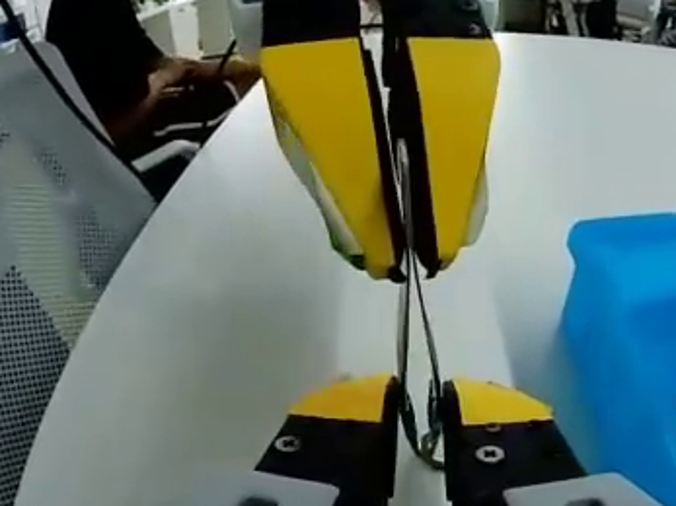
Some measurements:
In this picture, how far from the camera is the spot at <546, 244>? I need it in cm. 21.1 cm, roughly.
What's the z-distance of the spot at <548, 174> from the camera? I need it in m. I'd estimate 0.263 m.
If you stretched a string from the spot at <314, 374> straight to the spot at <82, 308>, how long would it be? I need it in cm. Approximately 18.8 cm.
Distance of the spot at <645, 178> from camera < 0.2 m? No
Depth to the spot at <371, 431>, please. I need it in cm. The spot at <371, 431> sits about 8.1 cm away.
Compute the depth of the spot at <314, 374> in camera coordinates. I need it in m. 0.173 m from the camera.
